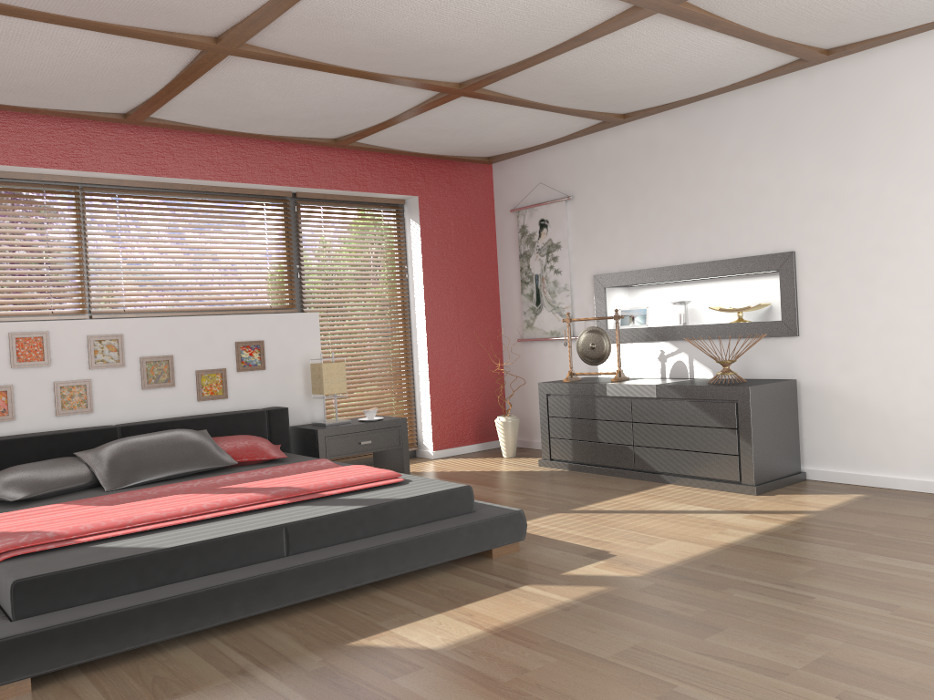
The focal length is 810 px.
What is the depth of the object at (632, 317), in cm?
596.2
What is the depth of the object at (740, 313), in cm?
529.1
